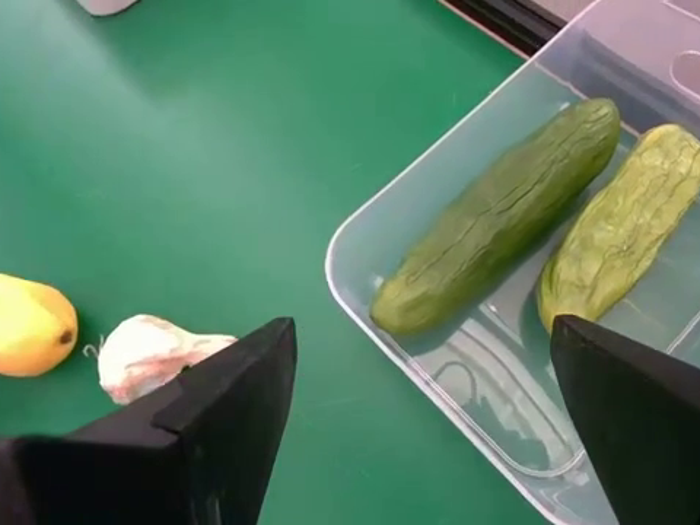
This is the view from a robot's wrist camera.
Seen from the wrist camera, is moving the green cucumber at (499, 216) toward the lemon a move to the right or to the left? left
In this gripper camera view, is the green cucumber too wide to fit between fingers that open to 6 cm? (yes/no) no
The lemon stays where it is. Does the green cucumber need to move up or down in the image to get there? down
